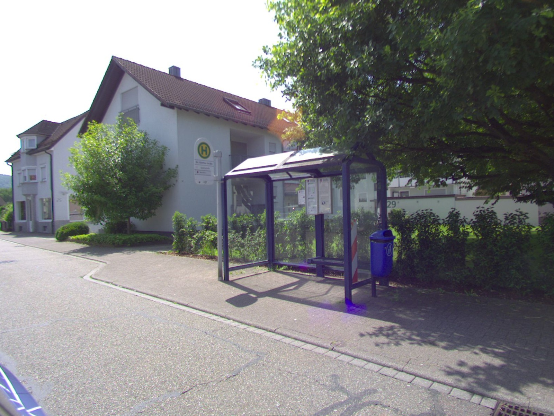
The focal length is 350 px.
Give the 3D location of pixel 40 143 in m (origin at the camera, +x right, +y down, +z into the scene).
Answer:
(-20.28, -5.38, 29.75)

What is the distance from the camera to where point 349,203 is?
5282 mm

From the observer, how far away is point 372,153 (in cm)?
609

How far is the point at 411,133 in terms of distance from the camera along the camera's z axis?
16.4 feet

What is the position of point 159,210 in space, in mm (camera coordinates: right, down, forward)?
(-6077, 128, 17892)

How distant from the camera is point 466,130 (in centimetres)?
989

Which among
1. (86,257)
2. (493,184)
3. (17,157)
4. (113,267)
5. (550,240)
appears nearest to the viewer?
(550,240)

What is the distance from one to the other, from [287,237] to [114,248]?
9.55 m

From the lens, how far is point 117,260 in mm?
10981

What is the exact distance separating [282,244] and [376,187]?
10.9 ft

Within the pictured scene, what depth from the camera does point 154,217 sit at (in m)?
18.1

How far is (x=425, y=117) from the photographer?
16.0 feet

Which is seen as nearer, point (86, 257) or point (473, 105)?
point (473, 105)

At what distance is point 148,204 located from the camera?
16175mm

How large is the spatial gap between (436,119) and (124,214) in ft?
44.8

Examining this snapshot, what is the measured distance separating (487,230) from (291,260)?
427cm

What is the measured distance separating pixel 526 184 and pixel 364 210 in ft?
44.5

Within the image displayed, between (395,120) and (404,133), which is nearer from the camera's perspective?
(395,120)

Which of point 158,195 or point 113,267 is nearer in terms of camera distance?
point 113,267

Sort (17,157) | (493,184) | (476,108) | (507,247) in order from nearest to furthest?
(476,108), (507,247), (493,184), (17,157)

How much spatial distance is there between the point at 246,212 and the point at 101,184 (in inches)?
315

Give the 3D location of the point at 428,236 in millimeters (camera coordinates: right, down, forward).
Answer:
(2821, 512, 6418)

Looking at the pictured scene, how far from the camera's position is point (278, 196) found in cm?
2285
